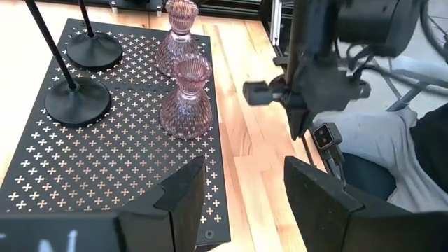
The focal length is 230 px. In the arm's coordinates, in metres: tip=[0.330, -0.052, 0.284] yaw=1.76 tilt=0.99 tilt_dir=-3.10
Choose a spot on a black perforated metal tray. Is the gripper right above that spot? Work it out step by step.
Black perforated metal tray: at (106, 168)
Going straight down, the gripper lands at: (205, 232)
Gap right in the picture ≈ -0.111 m
Gap up in the picture ≈ 0.058 m
Picture right, in the arm's axes = (cos(yaw), sin(yaw)) = (cos(1.76), sin(1.76)) = (-0.188, 0.982)
Picture up, in the arm's axes = (-sin(yaw), cos(yaw)) = (-0.982, -0.188)
Move = gap right · picture right + gap up · picture up = -0.111 · (-0.188, 0.982) + 0.058 · (-0.982, -0.188) = (-0.036, -0.120) m
New position = tip + move = (0.330, -0.052) + (-0.036, -0.120) = (0.294, -0.172) m
Length of the move = √((-0.036)² + (-0.120)²) = 0.125 m
Lined up (within 0.02 m)? 0.125 ≥ 0.02, so no
